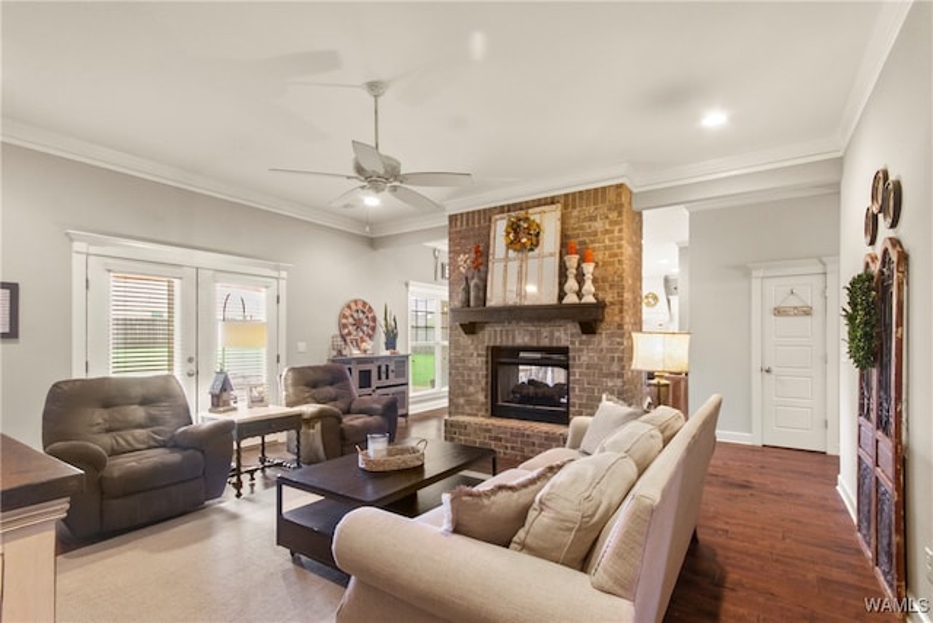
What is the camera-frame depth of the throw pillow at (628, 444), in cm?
195.2
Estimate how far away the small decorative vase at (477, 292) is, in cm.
512.9
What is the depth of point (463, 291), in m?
5.24
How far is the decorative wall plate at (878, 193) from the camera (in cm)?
255.9
